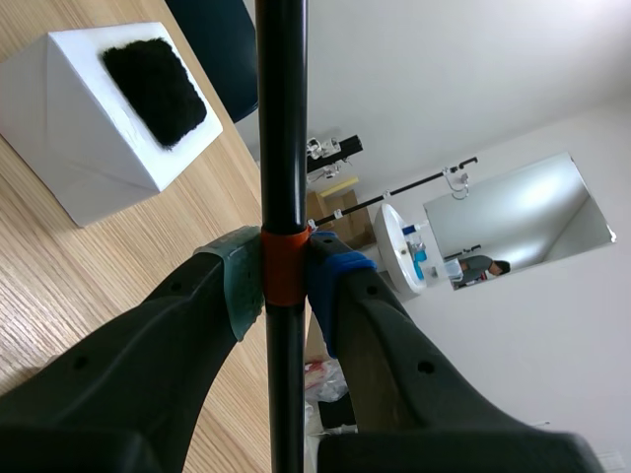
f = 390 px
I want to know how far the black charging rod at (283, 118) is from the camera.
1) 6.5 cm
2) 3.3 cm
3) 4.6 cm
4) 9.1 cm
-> 4
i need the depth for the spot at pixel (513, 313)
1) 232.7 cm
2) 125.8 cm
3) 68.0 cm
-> 1
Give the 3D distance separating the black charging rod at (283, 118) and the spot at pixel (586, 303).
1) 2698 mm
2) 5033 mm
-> 1
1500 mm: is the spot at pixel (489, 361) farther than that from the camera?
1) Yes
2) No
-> 1
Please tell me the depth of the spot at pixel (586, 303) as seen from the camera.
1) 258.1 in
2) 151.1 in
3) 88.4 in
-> 3
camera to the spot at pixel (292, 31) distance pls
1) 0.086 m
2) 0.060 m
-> 1
